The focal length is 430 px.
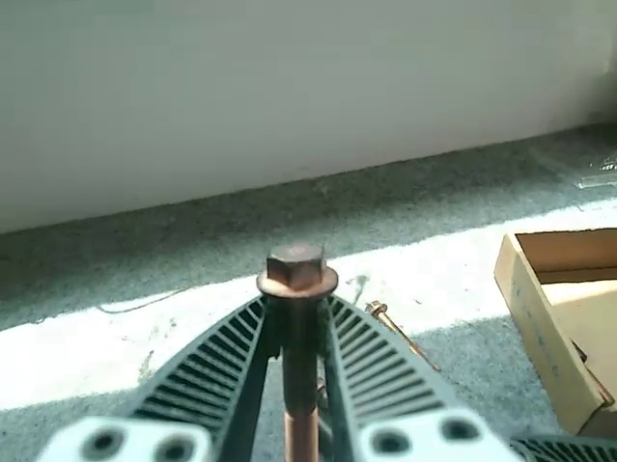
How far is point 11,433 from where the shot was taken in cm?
30.8

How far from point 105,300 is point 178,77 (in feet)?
0.730

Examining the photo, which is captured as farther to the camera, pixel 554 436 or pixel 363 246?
pixel 363 246

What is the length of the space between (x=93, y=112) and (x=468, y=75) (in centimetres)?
40.3

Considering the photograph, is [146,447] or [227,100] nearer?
[146,447]

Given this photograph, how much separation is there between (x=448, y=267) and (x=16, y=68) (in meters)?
0.431

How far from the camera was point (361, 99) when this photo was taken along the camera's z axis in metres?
0.484

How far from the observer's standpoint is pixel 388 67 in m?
0.468

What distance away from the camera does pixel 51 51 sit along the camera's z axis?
388 millimetres

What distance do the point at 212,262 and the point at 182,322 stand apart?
7.3cm

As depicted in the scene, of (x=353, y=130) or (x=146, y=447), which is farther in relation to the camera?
(x=353, y=130)

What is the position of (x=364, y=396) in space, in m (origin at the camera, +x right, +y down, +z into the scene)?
(0.011, 0.032, 0.085)

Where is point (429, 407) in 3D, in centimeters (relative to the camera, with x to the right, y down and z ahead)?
(2.2, 3.3, 8.1)

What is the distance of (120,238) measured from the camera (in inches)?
18.29

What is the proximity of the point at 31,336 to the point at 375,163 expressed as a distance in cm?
40.0

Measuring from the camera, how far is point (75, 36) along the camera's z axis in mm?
385

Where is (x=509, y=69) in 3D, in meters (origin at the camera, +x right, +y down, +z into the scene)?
(0.231, -0.186, 0.502)

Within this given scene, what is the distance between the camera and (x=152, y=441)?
0.231ft

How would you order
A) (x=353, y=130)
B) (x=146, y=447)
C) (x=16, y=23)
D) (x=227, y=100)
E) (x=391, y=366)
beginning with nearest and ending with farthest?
(x=146, y=447) → (x=391, y=366) → (x=16, y=23) → (x=227, y=100) → (x=353, y=130)

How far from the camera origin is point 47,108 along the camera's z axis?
41.7 cm

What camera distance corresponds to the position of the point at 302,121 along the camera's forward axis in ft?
1.587

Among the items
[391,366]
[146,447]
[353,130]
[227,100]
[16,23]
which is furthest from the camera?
[353,130]

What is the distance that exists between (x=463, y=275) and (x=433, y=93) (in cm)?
22.3
